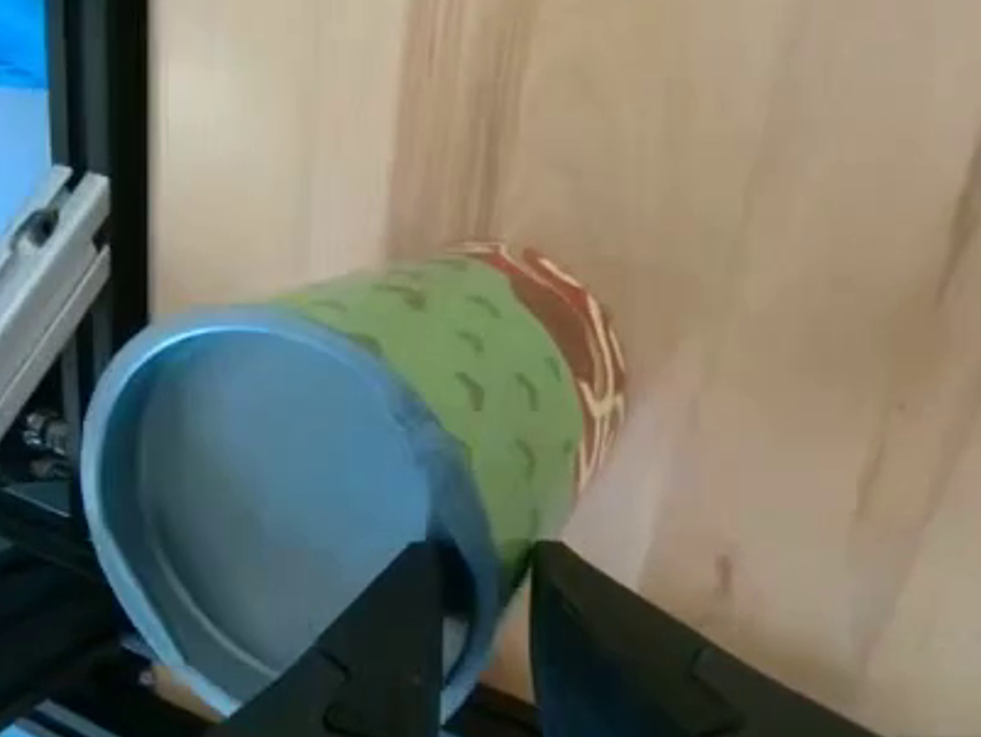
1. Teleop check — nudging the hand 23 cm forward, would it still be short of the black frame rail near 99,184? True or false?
false
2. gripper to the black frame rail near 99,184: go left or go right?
left
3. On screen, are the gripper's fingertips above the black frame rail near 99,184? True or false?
false
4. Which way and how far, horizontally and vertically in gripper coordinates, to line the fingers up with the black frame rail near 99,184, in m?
0.094 m left / 0.044 m up
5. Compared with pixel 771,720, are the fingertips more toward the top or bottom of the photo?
top
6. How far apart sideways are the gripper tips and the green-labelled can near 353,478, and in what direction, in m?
0.020 m left
